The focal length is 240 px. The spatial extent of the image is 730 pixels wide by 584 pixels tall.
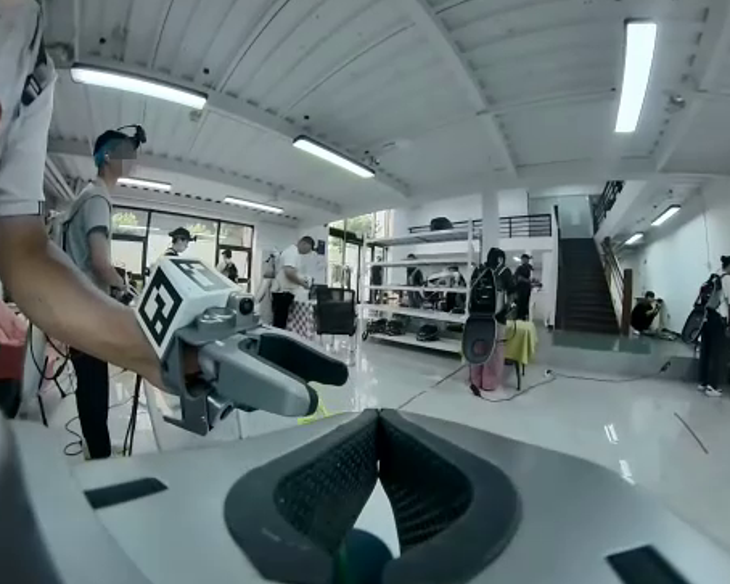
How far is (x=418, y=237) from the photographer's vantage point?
3814mm

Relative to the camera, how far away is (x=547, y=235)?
5.42 metres

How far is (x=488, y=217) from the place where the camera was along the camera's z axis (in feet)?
11.38

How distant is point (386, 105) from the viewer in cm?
213.9

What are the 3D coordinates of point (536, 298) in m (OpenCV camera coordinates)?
(4.239, 0.167, 5.232)

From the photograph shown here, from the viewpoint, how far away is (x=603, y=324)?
13.068 feet

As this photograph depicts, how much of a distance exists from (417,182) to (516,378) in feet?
11.28

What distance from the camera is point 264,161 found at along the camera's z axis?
10.945 ft

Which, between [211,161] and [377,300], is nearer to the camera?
[211,161]

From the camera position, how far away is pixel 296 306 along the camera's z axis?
343.6cm

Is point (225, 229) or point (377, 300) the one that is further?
point (225, 229)

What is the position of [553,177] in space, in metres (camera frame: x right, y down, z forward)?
(2.654, -1.625, 2.688)

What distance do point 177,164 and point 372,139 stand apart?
3.09 m

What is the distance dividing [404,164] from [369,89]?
158.0 centimetres

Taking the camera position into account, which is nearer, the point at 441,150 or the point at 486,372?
the point at 486,372

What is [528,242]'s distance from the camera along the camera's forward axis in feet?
18.72

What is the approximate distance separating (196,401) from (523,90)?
2.91m
